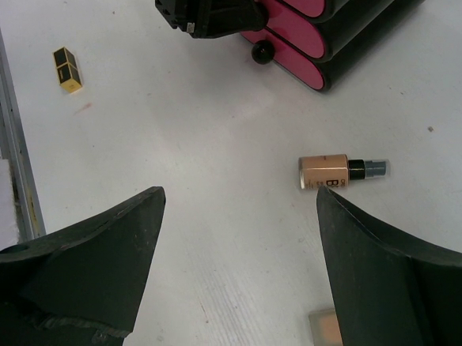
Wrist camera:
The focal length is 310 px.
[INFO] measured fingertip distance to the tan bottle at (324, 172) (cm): 20
